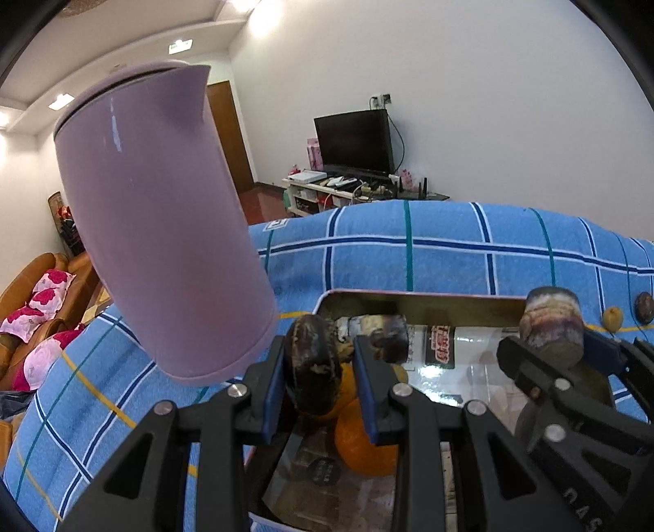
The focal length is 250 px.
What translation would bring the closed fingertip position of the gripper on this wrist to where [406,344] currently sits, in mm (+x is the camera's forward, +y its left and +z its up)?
(12, -53, -4)

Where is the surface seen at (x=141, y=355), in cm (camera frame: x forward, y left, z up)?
(20.3, 18.5, -7.8)

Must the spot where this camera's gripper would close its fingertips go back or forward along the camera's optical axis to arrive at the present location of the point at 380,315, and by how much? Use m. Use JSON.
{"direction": "forward", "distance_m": 0.033}

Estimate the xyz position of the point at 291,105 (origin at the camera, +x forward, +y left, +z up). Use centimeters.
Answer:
(218.9, 30.9, 185.4)

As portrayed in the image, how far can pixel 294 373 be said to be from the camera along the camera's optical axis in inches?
3.75

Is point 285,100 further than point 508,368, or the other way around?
point 285,100

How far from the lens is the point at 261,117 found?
2832 mm

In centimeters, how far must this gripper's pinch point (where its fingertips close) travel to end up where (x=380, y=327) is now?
4.2

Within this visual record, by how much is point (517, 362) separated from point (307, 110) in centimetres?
257.4

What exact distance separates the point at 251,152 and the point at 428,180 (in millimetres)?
3262

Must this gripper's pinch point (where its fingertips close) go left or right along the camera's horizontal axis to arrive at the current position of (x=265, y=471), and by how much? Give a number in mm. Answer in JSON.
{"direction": "left", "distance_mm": 28}

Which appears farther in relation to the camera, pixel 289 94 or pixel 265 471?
pixel 289 94

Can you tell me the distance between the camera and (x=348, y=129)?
1548 mm

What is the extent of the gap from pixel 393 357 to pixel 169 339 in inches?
5.90

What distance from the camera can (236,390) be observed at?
0.076 m

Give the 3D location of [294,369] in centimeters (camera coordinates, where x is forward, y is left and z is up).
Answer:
(9.5, 1.0, -3.5)

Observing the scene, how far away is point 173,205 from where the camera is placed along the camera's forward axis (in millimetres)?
118

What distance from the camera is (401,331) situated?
0.476ft

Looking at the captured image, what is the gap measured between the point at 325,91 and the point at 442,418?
91.29 inches

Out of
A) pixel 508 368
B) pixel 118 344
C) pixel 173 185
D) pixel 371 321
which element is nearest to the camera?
pixel 508 368

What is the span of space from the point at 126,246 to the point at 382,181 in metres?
1.588

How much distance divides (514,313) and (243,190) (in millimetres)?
4378

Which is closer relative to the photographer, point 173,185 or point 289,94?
point 173,185

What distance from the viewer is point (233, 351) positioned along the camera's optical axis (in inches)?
6.88

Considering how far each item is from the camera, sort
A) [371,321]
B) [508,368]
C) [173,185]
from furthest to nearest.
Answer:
1. [371,321]
2. [173,185]
3. [508,368]

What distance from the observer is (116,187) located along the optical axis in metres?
0.093

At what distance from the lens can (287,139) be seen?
2.596m
